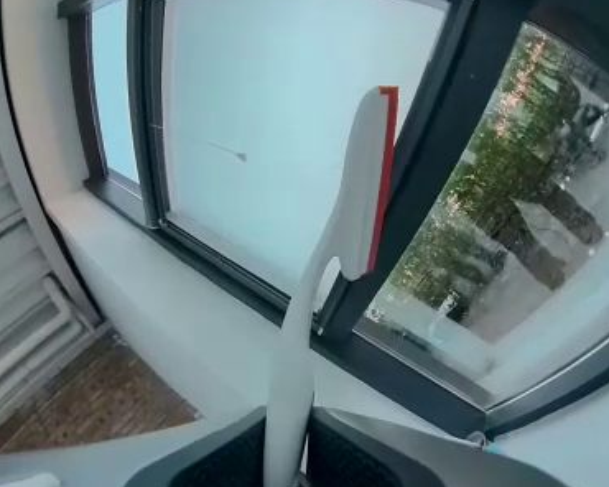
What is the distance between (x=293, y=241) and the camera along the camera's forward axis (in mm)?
744

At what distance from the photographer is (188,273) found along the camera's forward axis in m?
0.88

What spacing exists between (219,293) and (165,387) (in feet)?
4.40

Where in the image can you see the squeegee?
(362, 196)

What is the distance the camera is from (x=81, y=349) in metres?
1.54

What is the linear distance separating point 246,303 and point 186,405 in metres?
1.30

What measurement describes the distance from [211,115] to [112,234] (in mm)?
725

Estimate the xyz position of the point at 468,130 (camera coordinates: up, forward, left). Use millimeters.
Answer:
(196, 365, -267)

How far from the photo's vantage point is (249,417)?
0.266ft

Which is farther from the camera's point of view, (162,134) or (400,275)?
(162,134)

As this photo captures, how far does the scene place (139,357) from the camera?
64.54 inches

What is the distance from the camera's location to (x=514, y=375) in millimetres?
557

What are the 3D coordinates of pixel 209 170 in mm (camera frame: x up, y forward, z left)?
(248, 795, 307)

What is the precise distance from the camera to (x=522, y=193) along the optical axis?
42.1 cm

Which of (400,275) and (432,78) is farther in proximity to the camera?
(400,275)

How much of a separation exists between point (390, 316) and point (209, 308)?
0.59 meters

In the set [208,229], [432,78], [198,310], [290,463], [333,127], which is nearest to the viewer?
[290,463]

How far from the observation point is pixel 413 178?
1.460 feet
